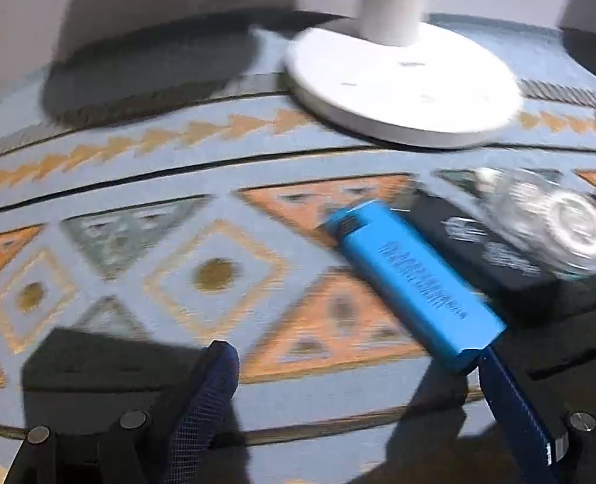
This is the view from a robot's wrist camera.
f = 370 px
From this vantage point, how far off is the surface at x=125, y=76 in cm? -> 25 centimeters
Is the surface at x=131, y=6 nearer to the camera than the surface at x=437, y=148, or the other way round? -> The surface at x=437, y=148
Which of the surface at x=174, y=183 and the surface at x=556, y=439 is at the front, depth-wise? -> The surface at x=556, y=439
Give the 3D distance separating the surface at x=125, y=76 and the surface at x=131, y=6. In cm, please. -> 7 centimeters
